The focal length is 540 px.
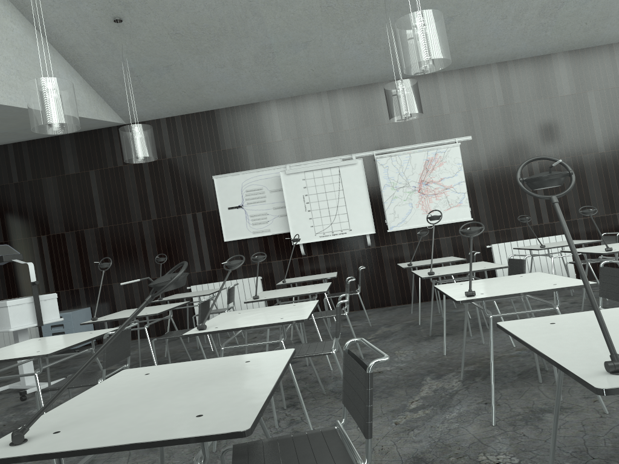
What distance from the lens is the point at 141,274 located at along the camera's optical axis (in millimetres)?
8059

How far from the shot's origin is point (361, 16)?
6.52m

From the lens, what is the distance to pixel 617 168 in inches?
295

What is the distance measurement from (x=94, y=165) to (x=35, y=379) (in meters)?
5.69

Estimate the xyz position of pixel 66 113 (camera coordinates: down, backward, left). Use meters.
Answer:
(-0.93, -4.19, 1.90)

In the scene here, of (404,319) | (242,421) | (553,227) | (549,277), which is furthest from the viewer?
(553,227)

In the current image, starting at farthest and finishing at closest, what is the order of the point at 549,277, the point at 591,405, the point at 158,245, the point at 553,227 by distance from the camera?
the point at 158,245 > the point at 553,227 > the point at 549,277 > the point at 591,405

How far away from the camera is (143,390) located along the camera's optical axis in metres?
1.73

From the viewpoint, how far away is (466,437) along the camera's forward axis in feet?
8.71

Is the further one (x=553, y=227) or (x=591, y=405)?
(x=553, y=227)

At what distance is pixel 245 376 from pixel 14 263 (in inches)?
308

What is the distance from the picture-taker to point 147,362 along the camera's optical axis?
6027 mm

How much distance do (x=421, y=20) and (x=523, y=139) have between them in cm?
432

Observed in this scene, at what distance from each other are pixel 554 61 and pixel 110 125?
6.55 m

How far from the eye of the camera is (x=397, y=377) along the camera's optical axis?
3902 millimetres

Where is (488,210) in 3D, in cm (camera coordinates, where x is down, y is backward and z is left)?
(-31, -763, -255)

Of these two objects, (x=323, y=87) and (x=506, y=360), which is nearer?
(x=506, y=360)

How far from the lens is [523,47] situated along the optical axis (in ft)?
24.4

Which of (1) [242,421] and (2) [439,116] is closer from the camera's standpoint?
(1) [242,421]

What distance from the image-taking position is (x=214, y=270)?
796cm

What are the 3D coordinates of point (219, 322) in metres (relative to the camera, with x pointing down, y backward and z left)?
(0.55, -3.24, 0.54)

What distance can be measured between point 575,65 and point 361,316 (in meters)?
4.69

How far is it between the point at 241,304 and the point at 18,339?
3225mm
